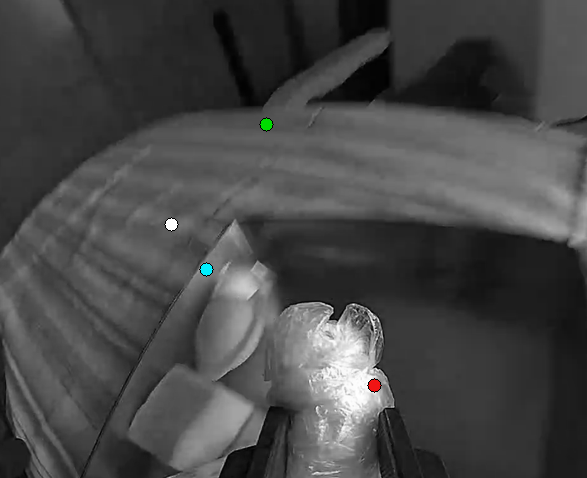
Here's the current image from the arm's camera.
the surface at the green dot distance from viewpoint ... 22in.
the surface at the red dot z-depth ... 4in.
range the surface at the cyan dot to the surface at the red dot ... 9in.
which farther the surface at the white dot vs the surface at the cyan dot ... The surface at the white dot.
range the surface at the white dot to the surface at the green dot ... 8in.
